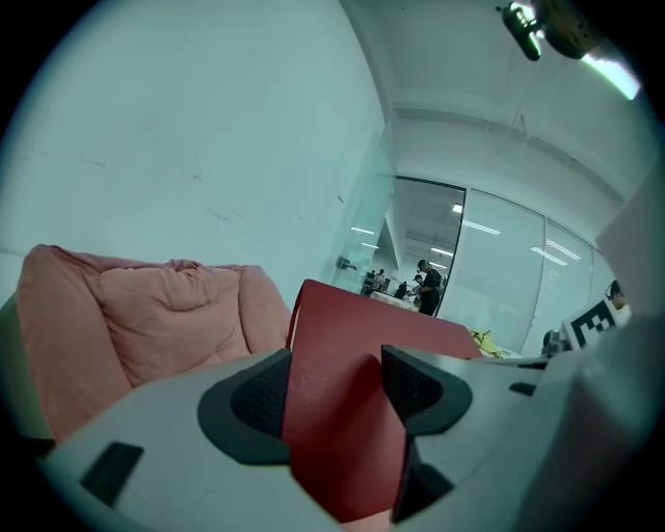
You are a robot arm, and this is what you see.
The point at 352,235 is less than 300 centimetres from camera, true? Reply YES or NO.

YES

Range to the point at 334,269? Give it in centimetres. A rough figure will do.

100 centimetres

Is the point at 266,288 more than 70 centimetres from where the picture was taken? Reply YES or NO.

NO

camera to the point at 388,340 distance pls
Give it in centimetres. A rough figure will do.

13 centimetres

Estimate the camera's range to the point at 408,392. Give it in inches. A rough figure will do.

3 inches

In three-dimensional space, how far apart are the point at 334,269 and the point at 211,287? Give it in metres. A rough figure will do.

0.75 metres

